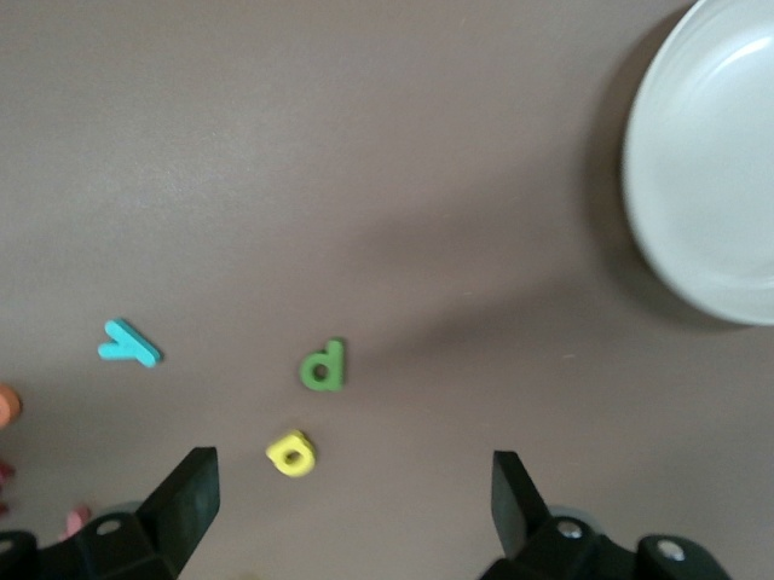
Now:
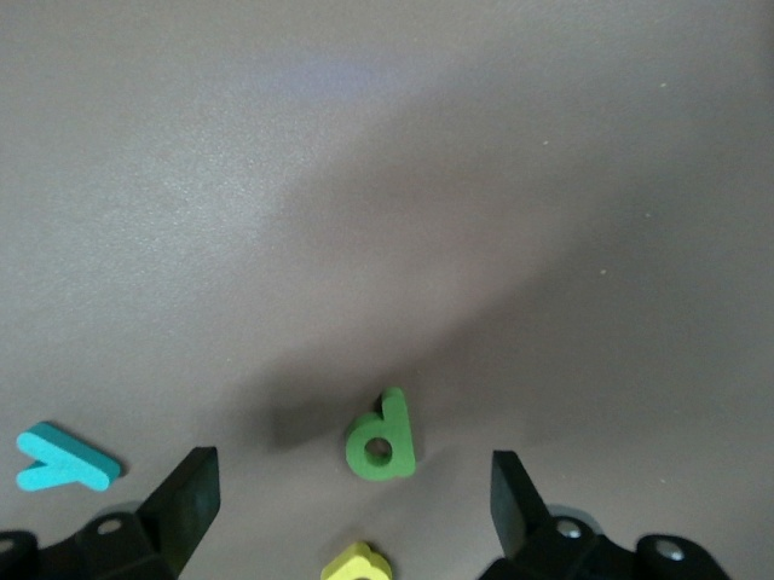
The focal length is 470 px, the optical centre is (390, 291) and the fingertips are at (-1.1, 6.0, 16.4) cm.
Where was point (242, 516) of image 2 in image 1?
[227, 400]
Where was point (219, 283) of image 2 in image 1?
[247, 255]
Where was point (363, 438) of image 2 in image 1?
[311, 362]
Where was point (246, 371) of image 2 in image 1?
[250, 311]
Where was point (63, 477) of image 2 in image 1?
[127, 353]
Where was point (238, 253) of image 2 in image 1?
[263, 240]
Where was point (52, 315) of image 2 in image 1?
[142, 254]
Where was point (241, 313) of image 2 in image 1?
[256, 276]
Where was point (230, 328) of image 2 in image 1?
[247, 283]
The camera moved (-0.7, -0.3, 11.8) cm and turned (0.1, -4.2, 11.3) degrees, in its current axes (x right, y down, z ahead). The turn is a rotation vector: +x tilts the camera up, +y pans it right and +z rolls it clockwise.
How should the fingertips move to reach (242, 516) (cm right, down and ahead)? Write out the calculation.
Match in image 1: (227, 400)
Lens distortion: small
Without the rotation = (227, 400) rotated by (-0.1, 4.2, -11.3) degrees = (288, 425)
Shift in y = 425 − 516 = -91 px
Pixels from centre = 425 − 291 = 134 px
Depth = (focal length × move down − pixels from centre × move ahead) ÷ shift = (470 × (-0.3) − 134 × 11.8) ÷ (-91) = (-141 − 1581.2) ÷ (-91) = -1722.2 ÷ (-91) = 18.9 cm
Right of the camera = (x − centre x) × depth ÷ focal length = (242 − 390) × 18.9 ÷ 470 = -6.0 cm
Down from the camera = (y − centre y) × depth ÷ focal length = (516 − 291) × 18.9 ÷ 470 = 9.0 cm
Offset = (right, down, depth) − fingertips = (-6.0, 9.0, 18.9) − (-1.1, 6.0, 16.4) = (-4.9, 3.0, 2.5) cm
If I closed now, would that point be between the fingertips? no
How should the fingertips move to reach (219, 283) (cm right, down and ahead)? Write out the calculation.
Match in image 1: (247, 255)
Lens distortion: small
Without the rotation = (247, 255) rotated by (-0.1, 4.2, -11.3) degrees = (280, 281)
Shift in x = 280 − 219 = 61 px
Pixels from centre = 280 − 390 = -110 px
Depth = (focal length × move right − pixels from centre × move ahead) ÷ shift = (470 × (-0.7) − (-110) × 11.8) ÷ 61 = (-329 − (-1298)) ÷ 61 = 969 ÷ 61 = 15.9 cm
Right of the camera = (x − centre x) × depth ÷ focal length = (219 − 390) × 15.9 ÷ 470 = -5.8 cm
Down from the camera = (y − centre y) × depth ÷ focal length = (283 − 291) × 15.9 ÷ 470 = -0.3 cm
Offset = (right, down, depth) − fingertips = (-5.8, -0.3, 15.9) − (-1.1, 6.0, 16.4) = (-4.7, -6.3, -0.5) cm
If I closed now, would that point be between the fingertips? no
